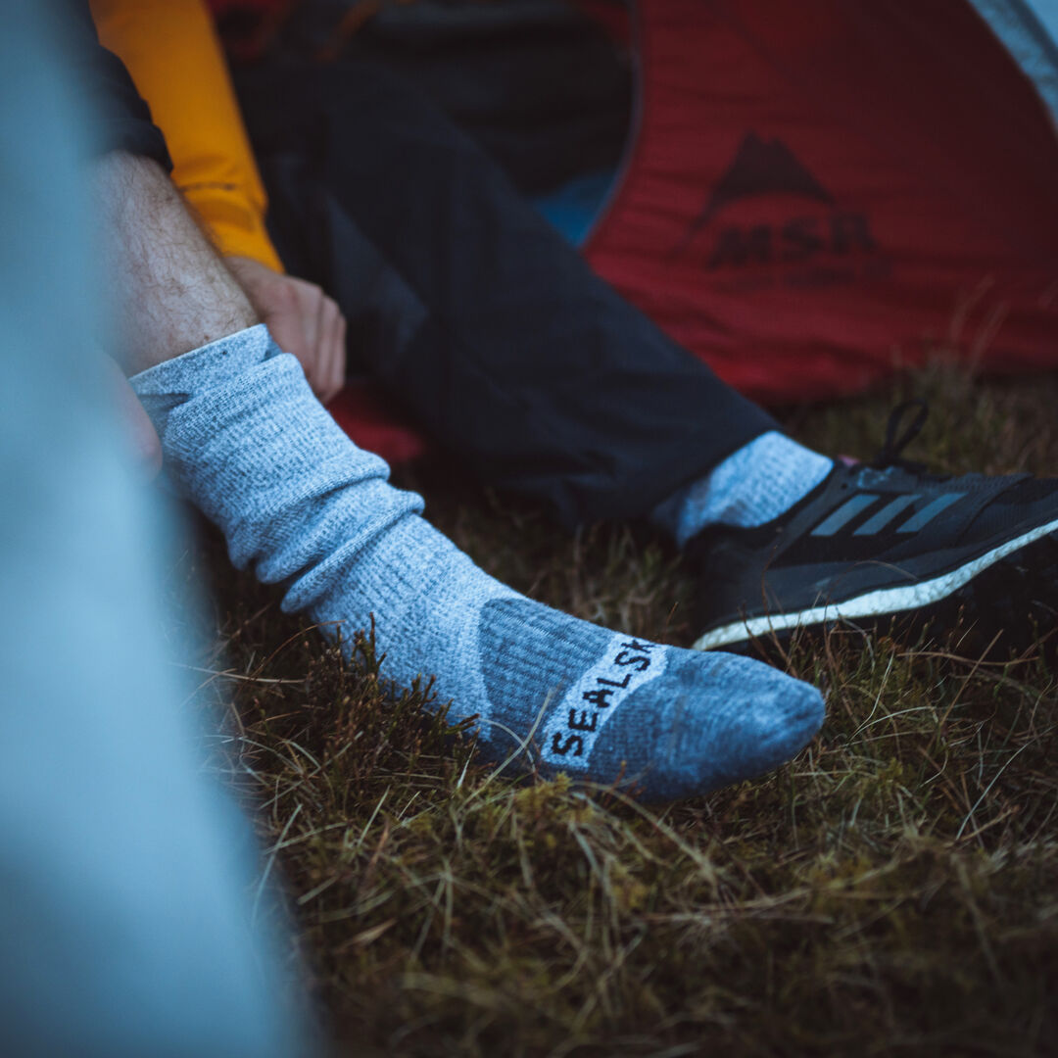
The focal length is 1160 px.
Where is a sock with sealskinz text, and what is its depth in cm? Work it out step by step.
Pixel: (454, 601)
Endpoints: (136, 389), (750, 776)
Apparent span = √((750 − 136)² + (776 − 389)²) = 726 px
Actual span ≈ 38.4 cm
Depth = focal length × actual span ÷ apparent span = 1160 × 38.4 ÷ 726 = 61.4 cm
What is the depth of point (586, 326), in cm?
77.2
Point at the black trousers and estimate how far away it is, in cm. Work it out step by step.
Pixel: (477, 300)
Endpoints: (240, 75), (676, 486)
Apparent span = √((676 − 240)² + (486 − 75)²) = 599 px
Actual span ≈ 41.1 cm
Depth = focal length × actual span ÷ apparent span = 1160 × 41.1 ÷ 599 = 79.6 cm
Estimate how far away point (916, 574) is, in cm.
66.5
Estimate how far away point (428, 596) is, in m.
0.63
